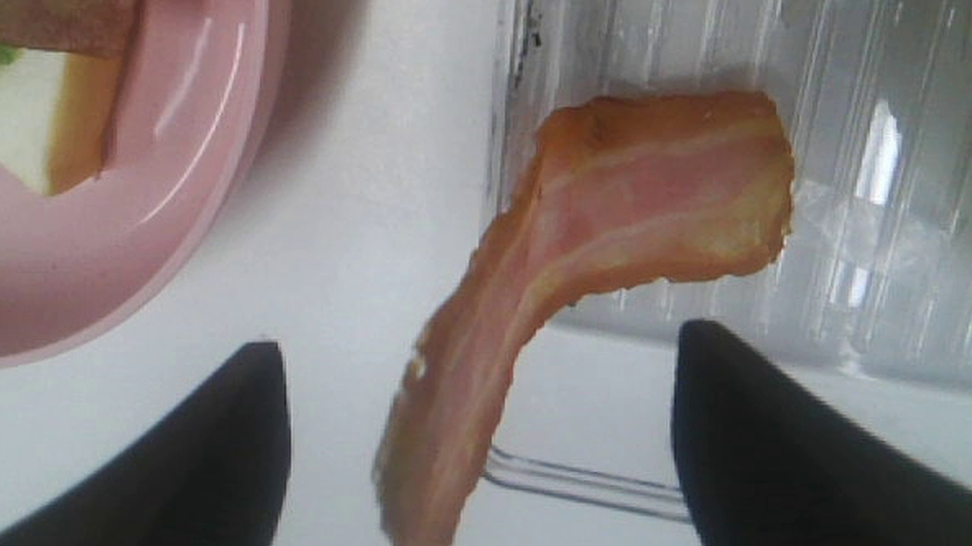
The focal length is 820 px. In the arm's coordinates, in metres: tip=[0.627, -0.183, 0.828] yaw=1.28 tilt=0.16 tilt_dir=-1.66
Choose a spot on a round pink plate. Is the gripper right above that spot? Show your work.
Round pink plate: pixel (40, 273)
Spot straight below the gripper: (466, 391)
Error right in the image ≈ -0.122 m
Error up in the image ≈ -0.034 m (measured in the arm's xy plane; from this camera angle, the point appears above the landing spot)
Image right, in the arm's axes = (cos(yaw), sin(yaw)) = (cos(1.28), sin(1.28)) = (0.287, 0.958)
Image up, in the arm's axes = (-sin(yaw), cos(yaw)) = (-0.958, 0.287)
Move = error right × image right + error up × image up = -0.122 × (0.287, 0.958) + (-0.034) × (-0.958, 0.287) = (-0.002, -0.127) m
New position = tip + move = (0.627, -0.183) + (-0.002, -0.127) = (0.625, -0.310) m
Length of the move = √((-0.002)² + (-0.127)²) = 0.127 m
Lined up (within 0.02 m)? 0.127 ≥ 0.02, so no
